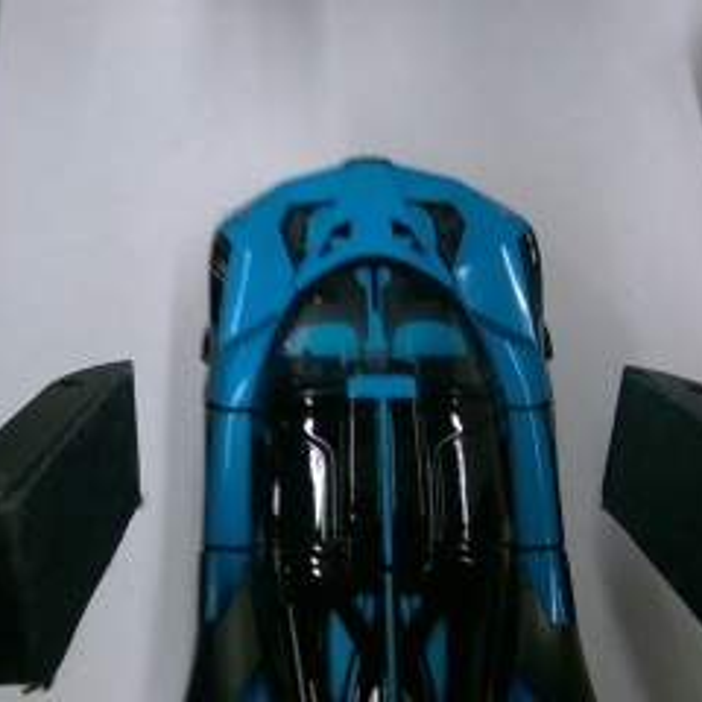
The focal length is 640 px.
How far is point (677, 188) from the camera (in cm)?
15.9
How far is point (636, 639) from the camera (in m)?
0.122
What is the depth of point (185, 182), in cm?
16.7
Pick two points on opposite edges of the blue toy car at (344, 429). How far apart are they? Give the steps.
Physical size: about 6.2 cm
Opposite edges: (209, 429), (551, 429)
Apparent size = 551 - 209 = 342 px
